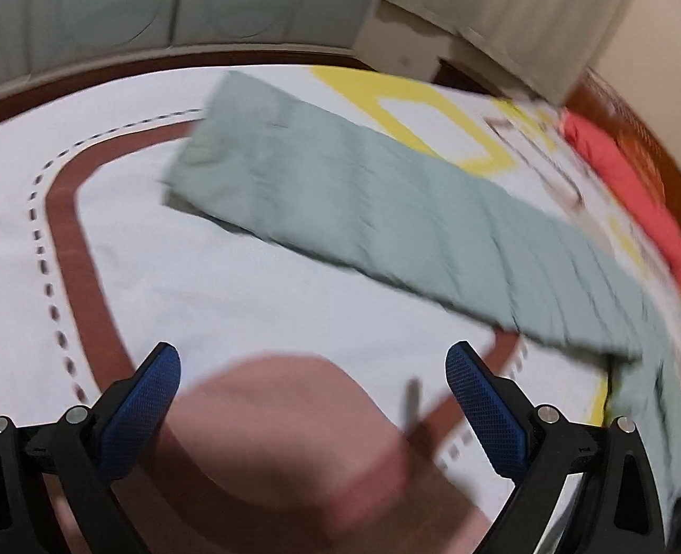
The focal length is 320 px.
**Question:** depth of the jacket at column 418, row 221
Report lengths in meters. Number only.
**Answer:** 0.180

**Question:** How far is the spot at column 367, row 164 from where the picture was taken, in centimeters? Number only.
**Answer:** 19.3

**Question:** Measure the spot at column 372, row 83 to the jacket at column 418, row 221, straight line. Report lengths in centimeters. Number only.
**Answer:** 23.0

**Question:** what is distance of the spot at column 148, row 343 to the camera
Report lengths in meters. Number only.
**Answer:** 0.102

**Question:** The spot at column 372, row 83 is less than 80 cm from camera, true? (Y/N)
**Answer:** Y

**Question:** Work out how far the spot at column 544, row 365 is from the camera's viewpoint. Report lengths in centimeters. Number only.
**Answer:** 17.3

